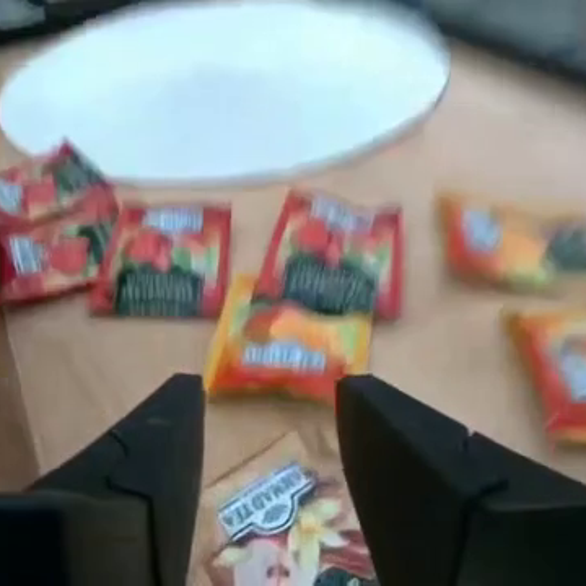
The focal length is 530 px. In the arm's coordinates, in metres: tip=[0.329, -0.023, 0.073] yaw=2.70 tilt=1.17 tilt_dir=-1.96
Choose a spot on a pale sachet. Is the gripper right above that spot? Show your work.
Pale sachet: at (275, 513)
Where the gripper would land: (288, 540)
Gap right in the picture ~ -0.004 m
Gap up in the picture ~ 0.008 m
Picture right, in the arm's axes = (cos(yaw), sin(yaw)) = (cos(2.70), sin(2.70)) = (-0.904, 0.427)
Picture up, in the arm's axes = (-sin(yaw), cos(yaw)) = (-0.427, -0.904)
Move = gap right * picture right + gap up * picture up = -0.004 * (-0.904, 0.427) + 0.008 * (-0.427, -0.904) = (0.000, -0.009) m
New position = tip + move = (0.329, -0.023) + (0.000, -0.009) = (0.329, -0.032) m
Distance to move = sqrt(0.000**2 + (-0.009)**2) = 0.009 m
Lined up (within 0.02 m)? 0.009 < 0.02, so yes
